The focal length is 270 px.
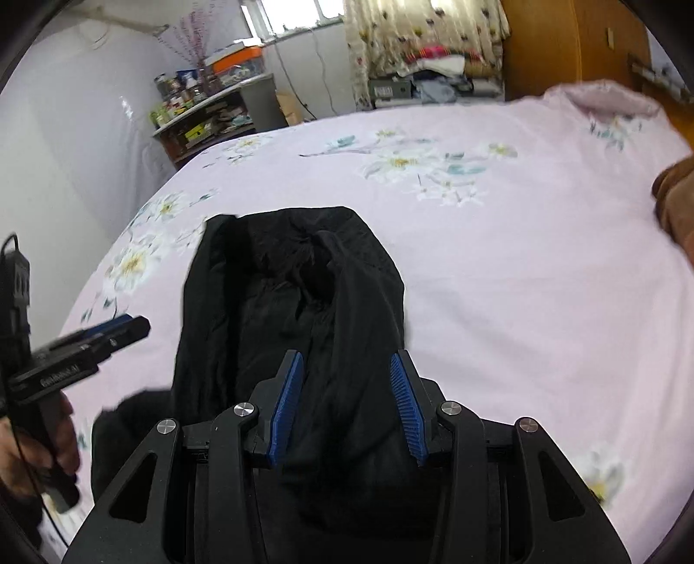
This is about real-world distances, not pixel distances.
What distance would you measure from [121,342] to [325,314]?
0.179 metres

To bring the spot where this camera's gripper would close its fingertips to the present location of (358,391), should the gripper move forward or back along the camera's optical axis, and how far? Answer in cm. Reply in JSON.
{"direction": "forward", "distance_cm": 3.3}

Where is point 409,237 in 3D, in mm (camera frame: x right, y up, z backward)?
(82, 68, -329)

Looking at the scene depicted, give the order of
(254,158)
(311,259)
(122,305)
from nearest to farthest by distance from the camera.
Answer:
(311,259)
(122,305)
(254,158)

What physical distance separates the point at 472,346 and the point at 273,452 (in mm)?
215

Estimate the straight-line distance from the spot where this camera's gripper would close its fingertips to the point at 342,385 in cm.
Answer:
3.8

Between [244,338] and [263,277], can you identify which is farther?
[263,277]

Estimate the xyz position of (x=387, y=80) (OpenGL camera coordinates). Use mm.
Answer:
(224, 1097, -1052)

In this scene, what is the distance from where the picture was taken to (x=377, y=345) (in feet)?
0.559

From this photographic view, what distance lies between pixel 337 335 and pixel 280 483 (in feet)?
0.416

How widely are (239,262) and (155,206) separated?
54.9 centimetres

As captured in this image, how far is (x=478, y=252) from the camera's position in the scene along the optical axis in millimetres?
288

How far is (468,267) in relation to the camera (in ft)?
0.917

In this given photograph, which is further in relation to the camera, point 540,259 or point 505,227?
point 505,227

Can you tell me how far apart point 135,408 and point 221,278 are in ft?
0.650

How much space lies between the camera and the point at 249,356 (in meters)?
0.246

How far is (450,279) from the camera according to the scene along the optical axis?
0.905 feet

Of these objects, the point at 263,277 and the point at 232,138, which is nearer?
the point at 263,277

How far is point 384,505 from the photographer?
0.139 metres

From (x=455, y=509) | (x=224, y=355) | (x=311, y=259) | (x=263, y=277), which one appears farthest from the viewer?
(x=263, y=277)

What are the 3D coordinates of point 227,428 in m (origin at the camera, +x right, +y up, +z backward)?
(-0.033, -0.039, -0.063)

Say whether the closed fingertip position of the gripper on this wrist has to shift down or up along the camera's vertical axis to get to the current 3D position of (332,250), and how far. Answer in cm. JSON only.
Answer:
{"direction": "up", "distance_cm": 6.7}

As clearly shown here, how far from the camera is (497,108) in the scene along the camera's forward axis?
0.588m

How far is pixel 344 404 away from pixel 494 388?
136 mm

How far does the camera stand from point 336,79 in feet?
4.115

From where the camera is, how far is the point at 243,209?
0.473m

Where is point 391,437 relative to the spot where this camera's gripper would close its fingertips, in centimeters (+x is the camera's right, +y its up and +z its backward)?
(3.2, -6.7, -3.9)
